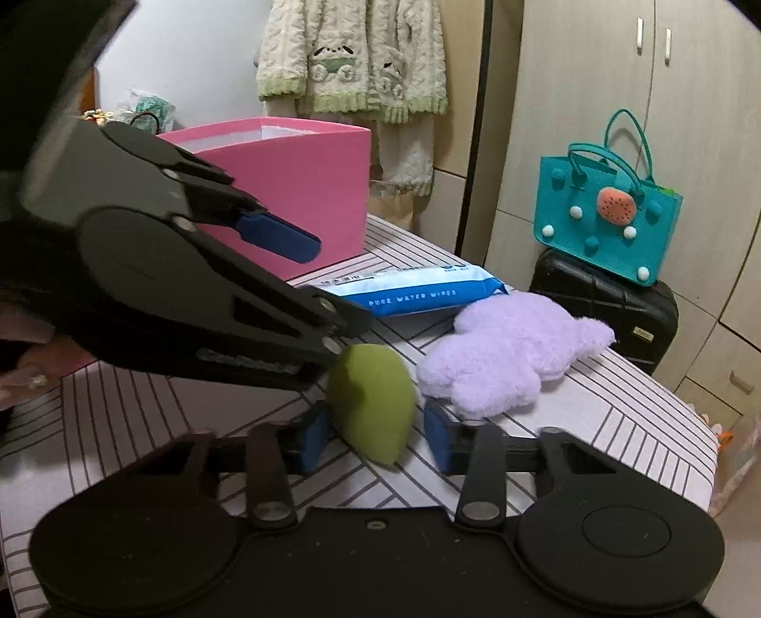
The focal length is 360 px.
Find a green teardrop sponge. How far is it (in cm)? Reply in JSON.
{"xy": [371, 389], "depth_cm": 14.0}
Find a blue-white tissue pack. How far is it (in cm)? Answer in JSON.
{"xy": [410, 290], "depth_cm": 18.8}
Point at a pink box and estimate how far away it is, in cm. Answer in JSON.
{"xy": [307, 170], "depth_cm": 22.0}
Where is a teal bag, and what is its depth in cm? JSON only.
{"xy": [603, 215], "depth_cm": 53.1}
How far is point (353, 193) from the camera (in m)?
0.257
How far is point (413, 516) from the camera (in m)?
0.061
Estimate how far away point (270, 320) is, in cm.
9.4
